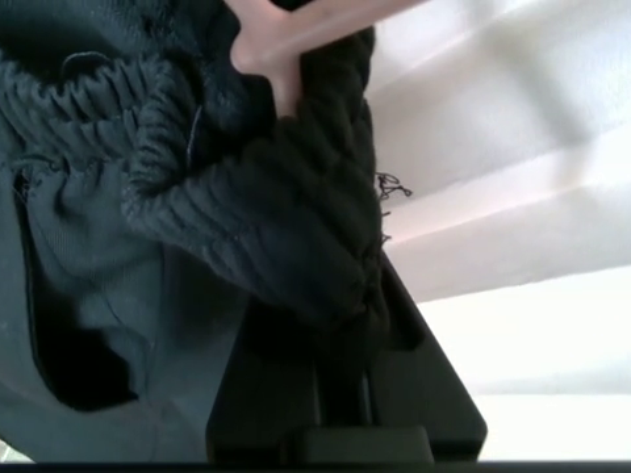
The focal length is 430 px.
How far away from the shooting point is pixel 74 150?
12.7 cm

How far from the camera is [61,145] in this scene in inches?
4.98

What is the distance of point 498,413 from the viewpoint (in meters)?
0.711

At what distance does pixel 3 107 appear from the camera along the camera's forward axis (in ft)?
0.411
